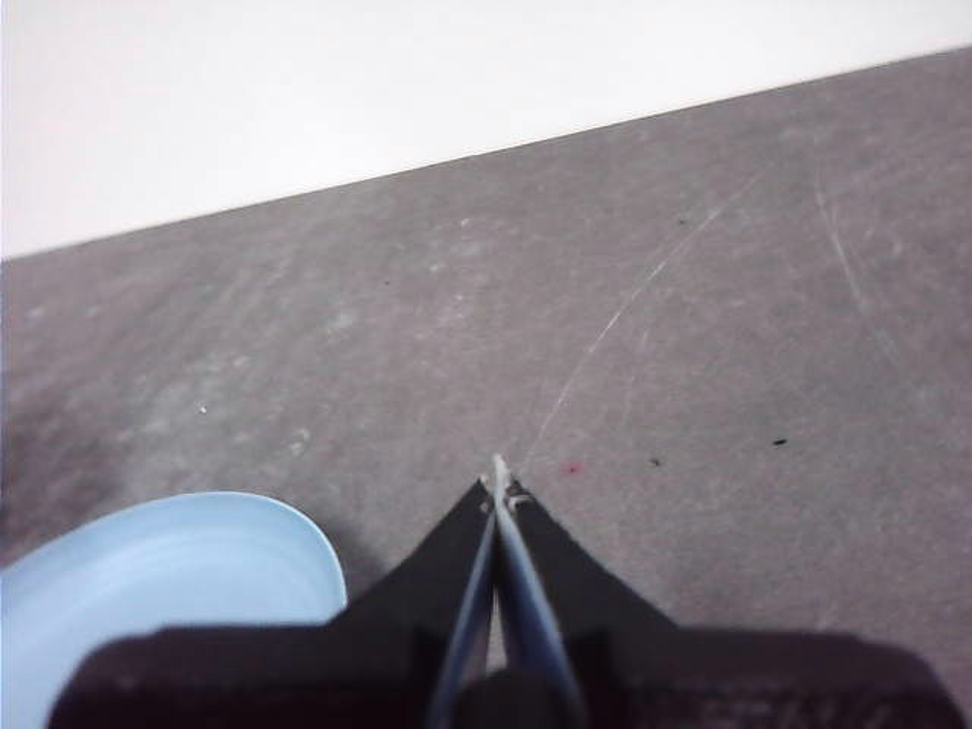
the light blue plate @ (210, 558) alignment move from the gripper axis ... left: 13cm, down: 12cm
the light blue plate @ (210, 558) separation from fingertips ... 22cm
